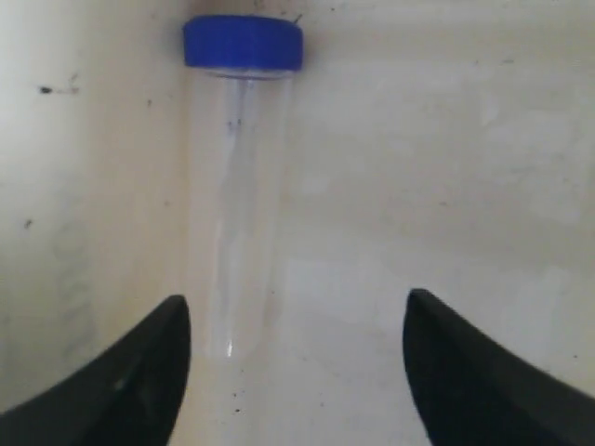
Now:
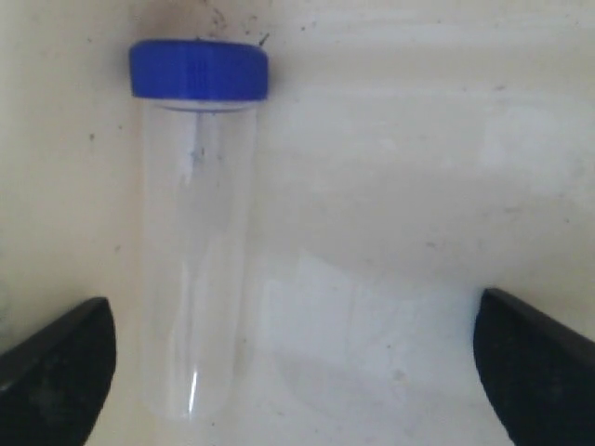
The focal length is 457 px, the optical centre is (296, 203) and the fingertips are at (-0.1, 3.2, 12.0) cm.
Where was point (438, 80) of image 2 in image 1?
[451, 55]
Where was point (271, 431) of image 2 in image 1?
[294, 375]
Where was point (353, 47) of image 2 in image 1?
[377, 26]
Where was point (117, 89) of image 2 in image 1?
[172, 61]
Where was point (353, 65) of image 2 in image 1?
[377, 41]
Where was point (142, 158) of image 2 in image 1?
[190, 124]
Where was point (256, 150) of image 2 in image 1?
[288, 119]
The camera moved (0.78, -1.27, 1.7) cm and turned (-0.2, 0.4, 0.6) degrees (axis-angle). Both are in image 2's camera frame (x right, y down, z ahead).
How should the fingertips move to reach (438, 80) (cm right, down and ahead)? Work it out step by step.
In image 1: (451, 55)
Lens distortion: small
Corrected for the turn = (451, 55) rotated by (0.2, -0.4, -0.6) degrees = (446, 52)
Disparity in y = 52 - 80 = -28 px
Pixels from centre = 52 - 203 = -151 px
Depth = (focal length * move down - pixels from centre * move ahead) / disparity = (457 * (-1.27) - (-151) * 1.7) / (-28) = (-580.39 - (-256.7)) / (-28) = -323.69 / (-28) = 11.6 cm
Right of the camera = (x - centre x) * depth / focal length = (438 - 296) * 11.6 / 457 = 3.6 cm
Down from the camera = (y - centre y) * depth / focal length = (80 - 203) * 11.6 / 457 = -3.1 cm
From the fingertips = (right, down, depth) - fingertips = (3.6, -3.1, 11.6) - (-0.1, 3.2, 12.0) = (3.7, -6.3, -0.4) cm
Between the fingers? no
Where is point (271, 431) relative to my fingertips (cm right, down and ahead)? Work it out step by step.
In image 1: (294, 375)
Lens distortion: small
Corrected for the turn = (294, 375) rotated by (0.2, -0.4, -0.6) degrees = (293, 373)
Disparity in y = 373 - 431 = -58 px
Pixels from centre = 373 - 203 = 170 px
Depth = (focal length * move down - pixels from centre * move ahead) / disparity = (457 * (-1.27) - 170 * 1.7) / (-58) = (-580.39 - 289) / (-58) = -869.39 / (-58) = 15.0 cm
Right of the camera = (x - centre x) * depth / focal length = (271 - 296) * 15.0 / 457 = -0.8 cm
Down from the camera = (y - centre y) * depth / focal length = (431 - 203) * 15.0 / 457 = 7.5 cm
From the fingertips = (right, down, depth) - fingertips = (-0.8, 7.5, 15.0) - (-0.1, 3.2, 12.0) = (-0.7, 4.3, 3.0) cm
Between the fingers? no
